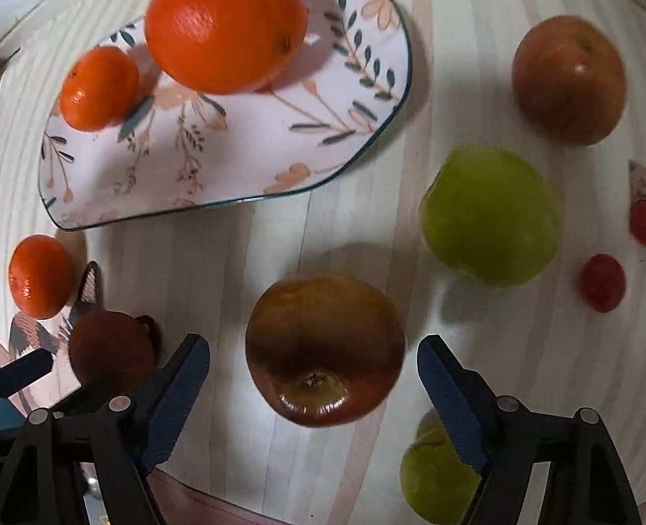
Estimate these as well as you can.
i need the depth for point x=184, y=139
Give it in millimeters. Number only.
164
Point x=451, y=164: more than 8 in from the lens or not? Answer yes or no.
No
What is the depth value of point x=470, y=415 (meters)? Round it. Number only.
0.07
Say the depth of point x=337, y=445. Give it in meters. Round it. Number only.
0.16
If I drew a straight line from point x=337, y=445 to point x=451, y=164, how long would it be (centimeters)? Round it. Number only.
15
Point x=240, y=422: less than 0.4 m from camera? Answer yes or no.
Yes
